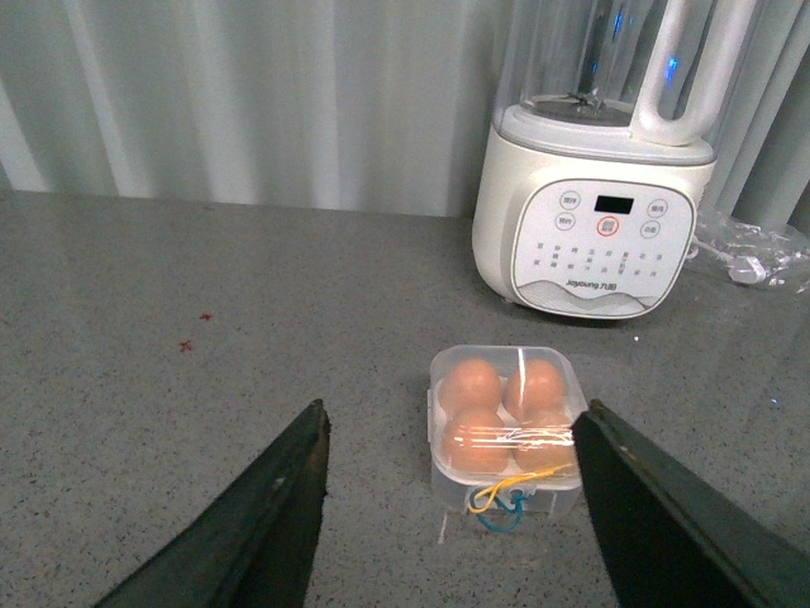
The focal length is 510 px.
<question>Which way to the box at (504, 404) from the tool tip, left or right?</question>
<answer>right</answer>
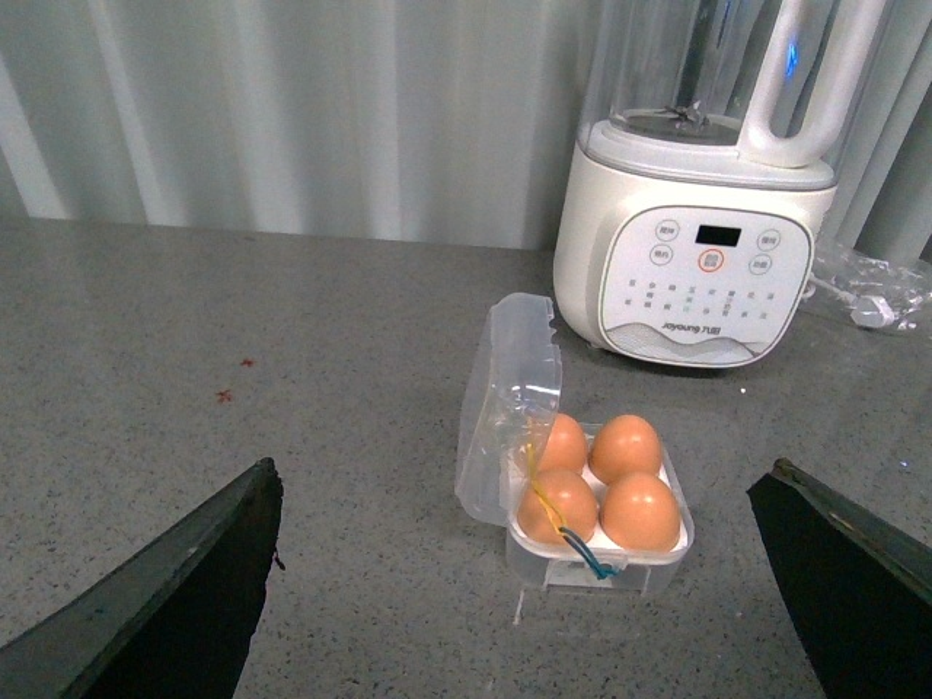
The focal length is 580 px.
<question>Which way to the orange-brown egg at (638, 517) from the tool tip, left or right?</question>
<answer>right</answer>
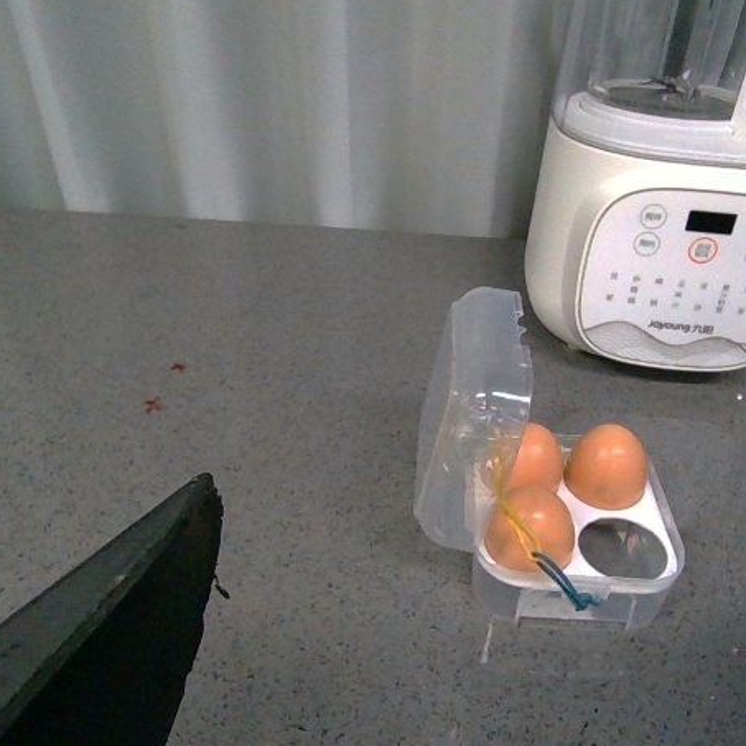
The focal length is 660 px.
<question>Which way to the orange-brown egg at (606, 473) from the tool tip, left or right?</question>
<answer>right</answer>
